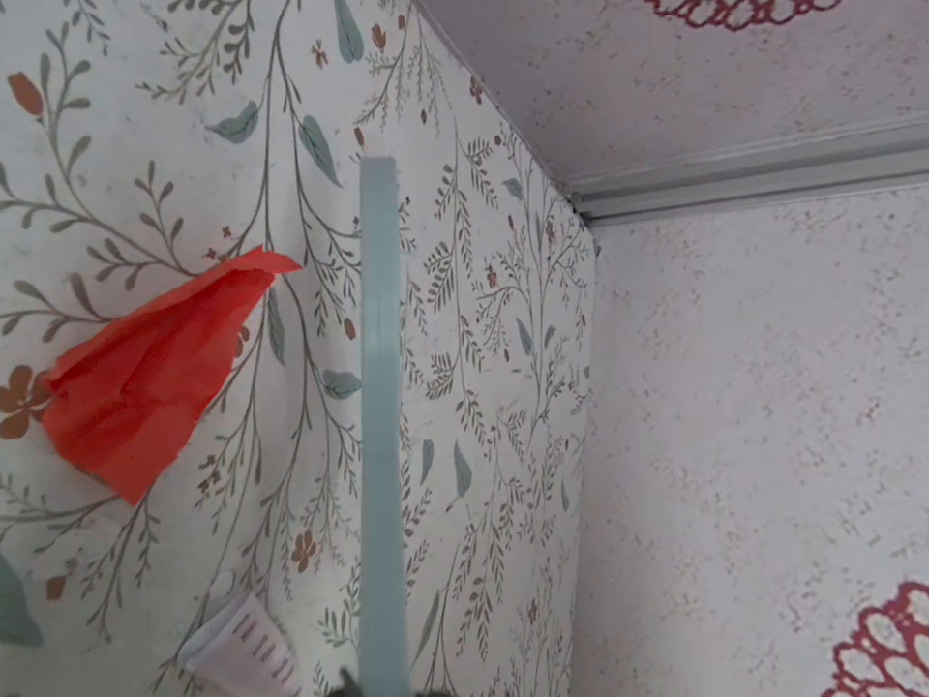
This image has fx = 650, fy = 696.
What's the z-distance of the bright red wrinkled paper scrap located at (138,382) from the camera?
0.197 metres
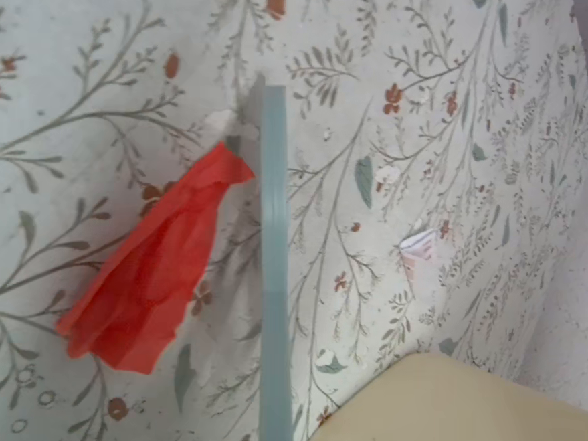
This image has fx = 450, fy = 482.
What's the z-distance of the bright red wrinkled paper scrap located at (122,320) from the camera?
0.173 metres
